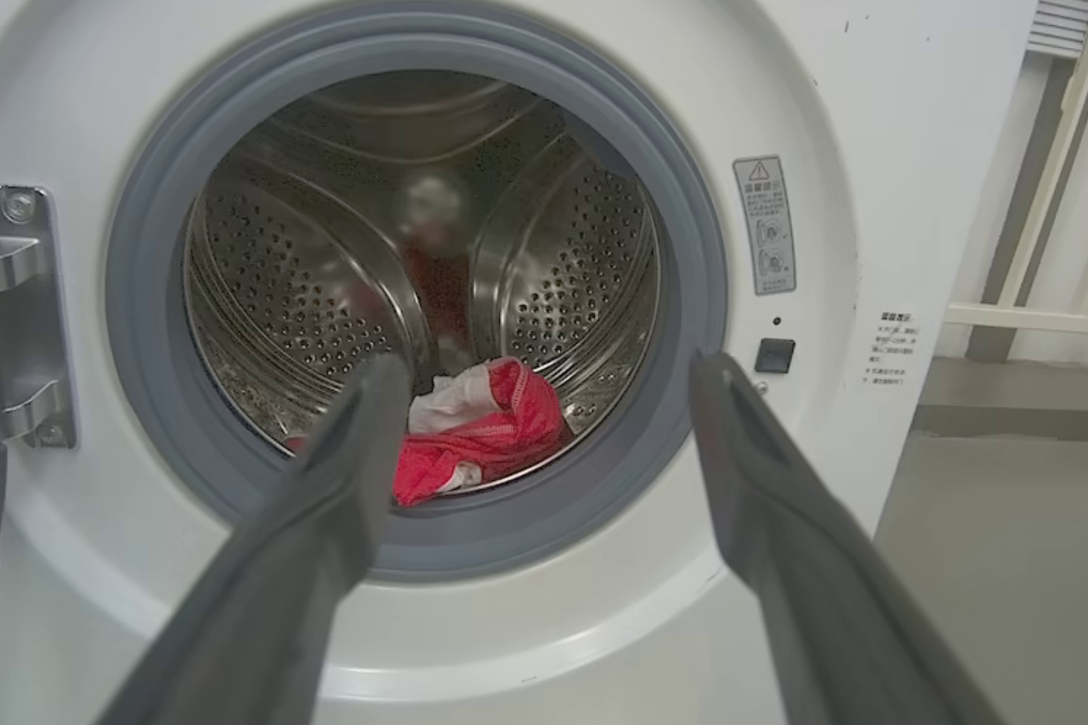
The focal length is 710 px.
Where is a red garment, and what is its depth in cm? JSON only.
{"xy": [508, 439], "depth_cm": 54.1}
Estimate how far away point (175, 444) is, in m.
0.426
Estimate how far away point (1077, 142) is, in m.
1.408
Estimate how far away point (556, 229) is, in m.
0.764
